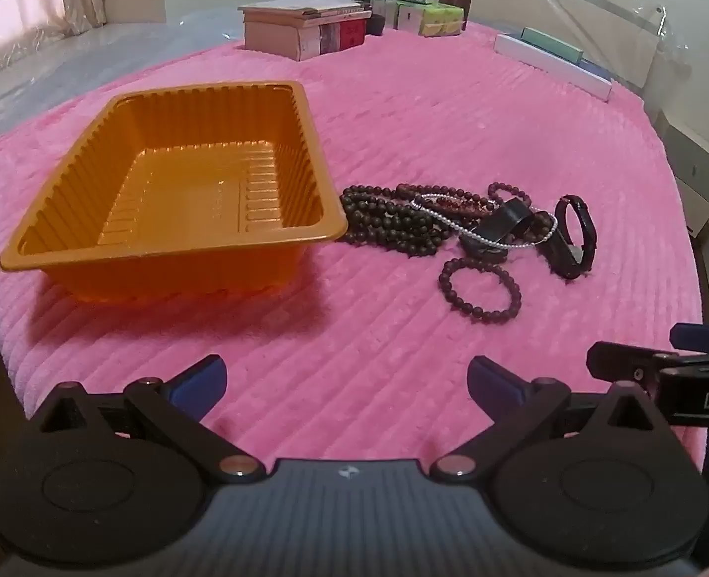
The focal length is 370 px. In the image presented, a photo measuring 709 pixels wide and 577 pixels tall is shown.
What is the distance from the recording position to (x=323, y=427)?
18.3 centimetres

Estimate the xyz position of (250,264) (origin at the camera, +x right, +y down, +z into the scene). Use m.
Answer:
(-0.058, -0.013, 0.201)

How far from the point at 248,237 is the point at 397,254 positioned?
0.418ft

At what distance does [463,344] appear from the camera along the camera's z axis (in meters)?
0.226

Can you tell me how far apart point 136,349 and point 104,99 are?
49.1 cm

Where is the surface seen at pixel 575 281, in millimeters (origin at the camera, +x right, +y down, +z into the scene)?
(188, -4, 276)

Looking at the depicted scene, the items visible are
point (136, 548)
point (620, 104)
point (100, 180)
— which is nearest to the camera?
point (136, 548)

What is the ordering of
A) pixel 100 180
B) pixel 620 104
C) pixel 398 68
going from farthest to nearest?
pixel 620 104 → pixel 398 68 → pixel 100 180

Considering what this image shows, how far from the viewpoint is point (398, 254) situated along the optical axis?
27.3 centimetres

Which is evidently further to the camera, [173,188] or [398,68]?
[398,68]

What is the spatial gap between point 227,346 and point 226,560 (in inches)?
6.85

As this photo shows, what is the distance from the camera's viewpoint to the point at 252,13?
54.0 centimetres

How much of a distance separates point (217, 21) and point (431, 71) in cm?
70.6

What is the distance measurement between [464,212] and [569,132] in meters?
0.377

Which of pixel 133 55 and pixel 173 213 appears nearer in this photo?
pixel 173 213

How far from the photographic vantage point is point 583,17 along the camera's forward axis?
108.6 cm

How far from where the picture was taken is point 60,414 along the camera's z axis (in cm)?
6.8

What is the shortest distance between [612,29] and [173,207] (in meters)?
1.851

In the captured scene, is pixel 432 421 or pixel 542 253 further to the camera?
pixel 542 253

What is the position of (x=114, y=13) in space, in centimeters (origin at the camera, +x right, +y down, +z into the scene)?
(-108.2, -121.6, 104.5)

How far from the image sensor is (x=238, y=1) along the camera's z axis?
1079 millimetres

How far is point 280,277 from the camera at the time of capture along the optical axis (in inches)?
8.70

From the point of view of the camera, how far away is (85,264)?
15.3cm
